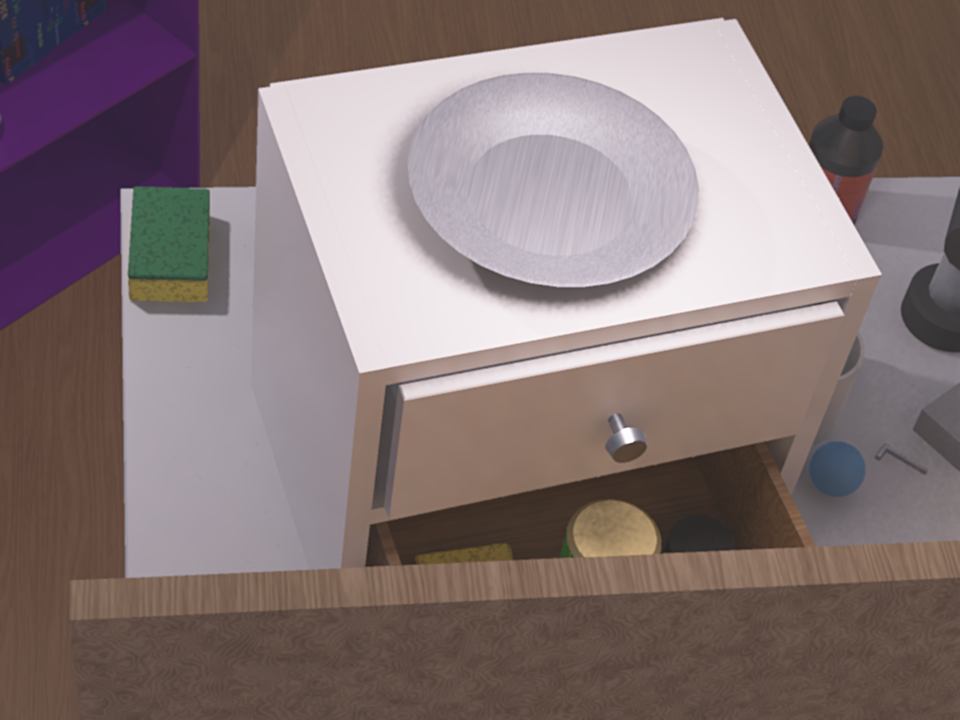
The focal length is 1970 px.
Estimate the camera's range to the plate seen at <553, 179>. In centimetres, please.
130
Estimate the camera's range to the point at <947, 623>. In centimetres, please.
94
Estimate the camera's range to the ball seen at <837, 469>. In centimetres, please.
154
